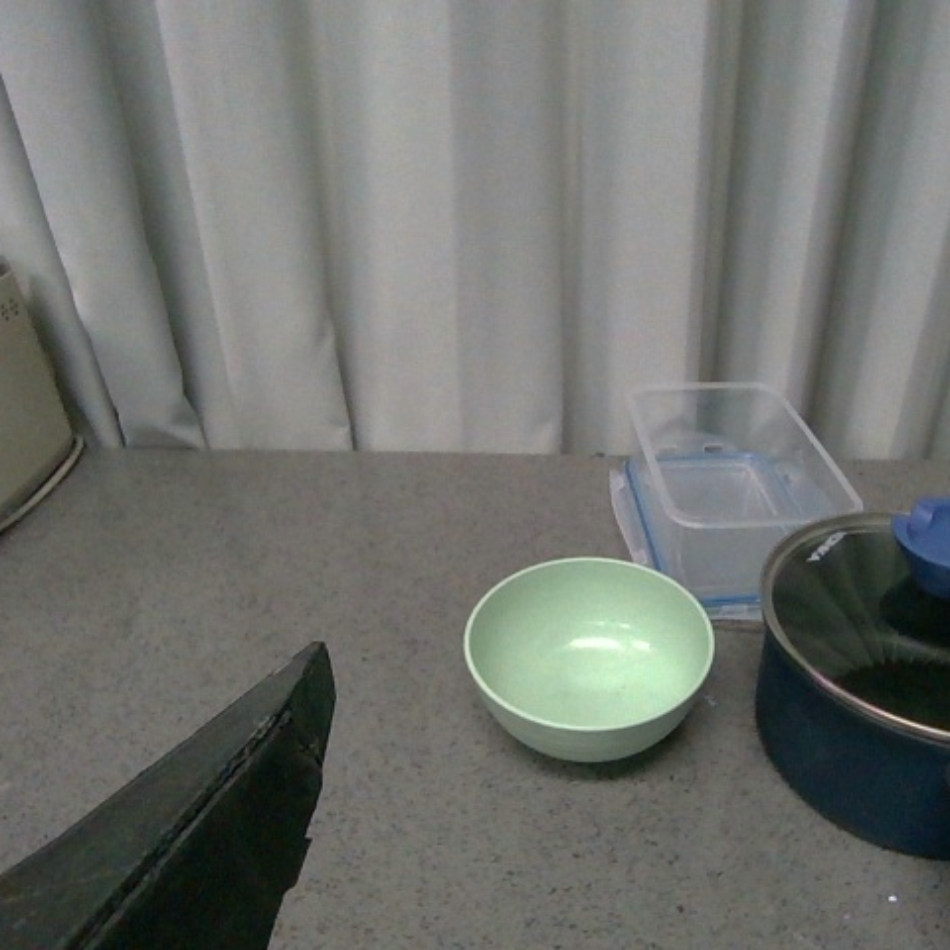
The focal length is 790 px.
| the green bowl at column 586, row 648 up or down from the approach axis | down |
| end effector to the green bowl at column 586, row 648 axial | 288 millimetres |
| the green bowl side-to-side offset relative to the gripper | 3 millimetres to the left |
